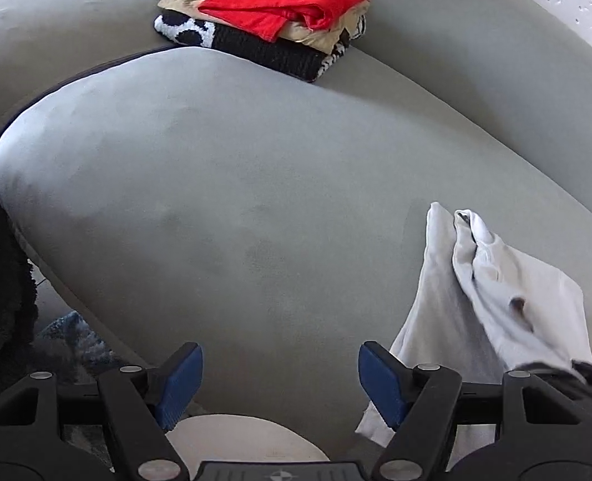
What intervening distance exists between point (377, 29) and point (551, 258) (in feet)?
1.648

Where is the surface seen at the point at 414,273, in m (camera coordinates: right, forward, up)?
(0.093, 0.314, -0.026)

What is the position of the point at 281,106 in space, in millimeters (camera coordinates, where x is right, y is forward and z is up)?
(-16, 443, 150)

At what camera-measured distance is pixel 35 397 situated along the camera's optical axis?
77 millimetres

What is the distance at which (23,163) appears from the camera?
0.972 ft

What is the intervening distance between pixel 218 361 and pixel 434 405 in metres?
0.180

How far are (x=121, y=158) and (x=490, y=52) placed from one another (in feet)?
2.096

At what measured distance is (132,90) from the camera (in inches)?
14.49

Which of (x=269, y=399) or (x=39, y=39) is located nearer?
(x=269, y=399)

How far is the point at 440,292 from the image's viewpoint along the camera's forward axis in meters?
0.303

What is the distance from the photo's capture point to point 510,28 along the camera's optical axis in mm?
593

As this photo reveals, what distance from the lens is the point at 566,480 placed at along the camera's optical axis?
4.9 centimetres

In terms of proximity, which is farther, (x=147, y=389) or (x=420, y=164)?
(x=420, y=164)

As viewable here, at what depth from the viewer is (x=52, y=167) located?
287 millimetres

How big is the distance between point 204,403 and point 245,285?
0.259ft

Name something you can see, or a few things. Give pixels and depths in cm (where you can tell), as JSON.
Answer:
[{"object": "shirt", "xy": [514, 299]}, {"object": "sofa", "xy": [219, 194], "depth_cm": 29.9}]

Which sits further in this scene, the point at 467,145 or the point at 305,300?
the point at 467,145

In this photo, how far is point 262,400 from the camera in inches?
9.11
